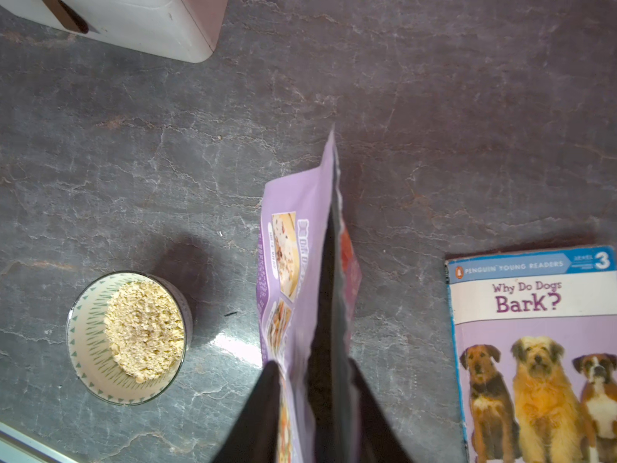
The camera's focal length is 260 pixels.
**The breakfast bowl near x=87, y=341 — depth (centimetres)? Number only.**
25.5

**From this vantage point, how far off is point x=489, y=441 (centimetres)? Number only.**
28.0

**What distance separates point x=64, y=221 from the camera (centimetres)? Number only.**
30.6

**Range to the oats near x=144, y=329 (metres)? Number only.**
0.252

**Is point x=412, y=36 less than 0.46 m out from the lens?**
yes

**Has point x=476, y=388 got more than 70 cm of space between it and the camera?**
no

